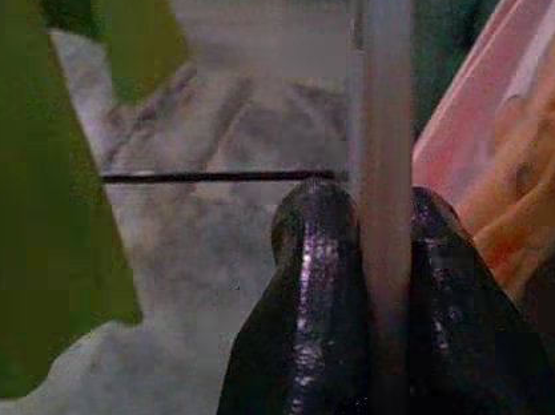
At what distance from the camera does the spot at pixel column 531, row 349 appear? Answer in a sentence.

The depth is 61 millimetres.

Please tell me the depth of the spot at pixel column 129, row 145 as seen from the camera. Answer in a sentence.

That's 973 millimetres.

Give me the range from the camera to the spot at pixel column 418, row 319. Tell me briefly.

Somewhere near 65 millimetres.

